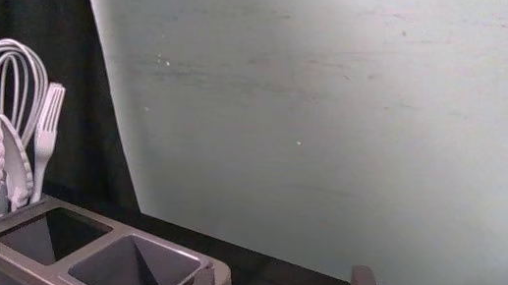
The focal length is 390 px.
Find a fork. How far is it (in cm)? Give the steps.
Position in the image: (49, 124)
Edge pixels: (33, 203), (55, 83)
Span in the image = √((55 − 33)² + (203 − 83)²) = 122 px
True span ≈ 8.7 cm
Distance = focal length × true span / span in the image = 390 × 8.7 / 122 = 27.8 cm
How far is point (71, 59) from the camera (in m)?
0.849
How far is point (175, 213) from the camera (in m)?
1.005
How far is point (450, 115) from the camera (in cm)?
59.6
